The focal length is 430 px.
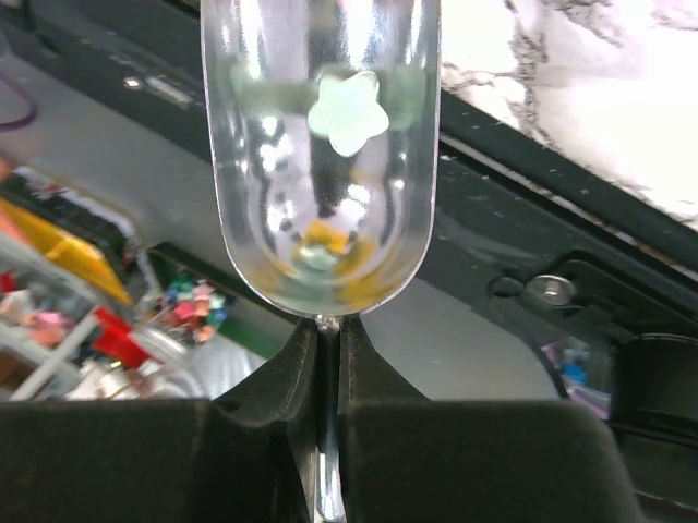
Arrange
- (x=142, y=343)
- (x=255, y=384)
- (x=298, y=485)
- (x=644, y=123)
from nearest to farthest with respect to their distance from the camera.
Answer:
(x=298, y=485) → (x=255, y=384) → (x=644, y=123) → (x=142, y=343)

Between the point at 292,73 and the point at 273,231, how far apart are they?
1.64 inches

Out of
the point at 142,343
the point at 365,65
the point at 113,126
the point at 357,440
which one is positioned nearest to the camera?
the point at 357,440

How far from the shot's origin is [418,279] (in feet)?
1.163

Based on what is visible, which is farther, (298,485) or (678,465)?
(678,465)

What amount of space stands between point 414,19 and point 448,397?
19.06 inches

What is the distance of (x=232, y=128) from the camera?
11.1 cm

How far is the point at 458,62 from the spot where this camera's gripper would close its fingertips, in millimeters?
141

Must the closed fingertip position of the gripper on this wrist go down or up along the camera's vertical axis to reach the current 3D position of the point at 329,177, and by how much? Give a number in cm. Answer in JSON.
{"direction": "up", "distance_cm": 4.3}

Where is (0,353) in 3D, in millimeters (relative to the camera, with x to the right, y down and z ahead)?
(-1431, 366, 1723)

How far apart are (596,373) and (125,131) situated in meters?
0.448

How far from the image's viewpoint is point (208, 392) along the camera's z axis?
729 mm

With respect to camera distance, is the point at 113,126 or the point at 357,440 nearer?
the point at 357,440

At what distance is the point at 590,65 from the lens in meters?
0.180

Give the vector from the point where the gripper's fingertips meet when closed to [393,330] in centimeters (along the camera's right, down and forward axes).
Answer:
(4.9, 5.0, 29.8)

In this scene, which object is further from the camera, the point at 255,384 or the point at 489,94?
the point at 489,94

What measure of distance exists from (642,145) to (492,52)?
0.082 m

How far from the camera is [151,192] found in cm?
44.7

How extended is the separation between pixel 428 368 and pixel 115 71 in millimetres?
407

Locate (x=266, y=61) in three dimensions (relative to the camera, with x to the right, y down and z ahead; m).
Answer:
(-0.021, -0.050, 0.105)

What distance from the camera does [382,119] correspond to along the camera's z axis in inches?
4.41

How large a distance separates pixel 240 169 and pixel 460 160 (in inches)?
6.66

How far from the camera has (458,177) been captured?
0.848 ft

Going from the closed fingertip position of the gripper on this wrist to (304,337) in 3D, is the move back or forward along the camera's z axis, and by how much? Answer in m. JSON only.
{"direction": "back", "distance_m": 0.036}

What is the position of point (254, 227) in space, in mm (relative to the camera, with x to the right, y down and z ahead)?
(-27, -10, 120)

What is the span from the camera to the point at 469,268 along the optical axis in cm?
31.4

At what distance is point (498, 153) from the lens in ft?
0.773
